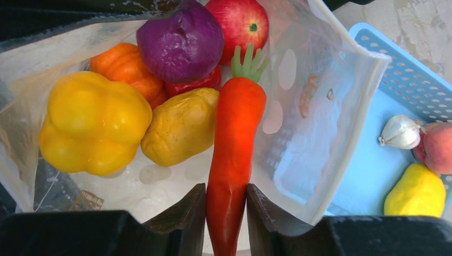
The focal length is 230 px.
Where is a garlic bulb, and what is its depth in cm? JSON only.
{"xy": [401, 133], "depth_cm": 32.6}
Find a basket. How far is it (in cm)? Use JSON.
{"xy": [413, 94], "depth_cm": 32.5}
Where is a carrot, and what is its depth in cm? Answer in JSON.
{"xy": [242, 98], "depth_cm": 15.3}
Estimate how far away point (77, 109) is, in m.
0.140
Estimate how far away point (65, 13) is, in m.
0.061
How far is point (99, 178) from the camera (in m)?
0.292
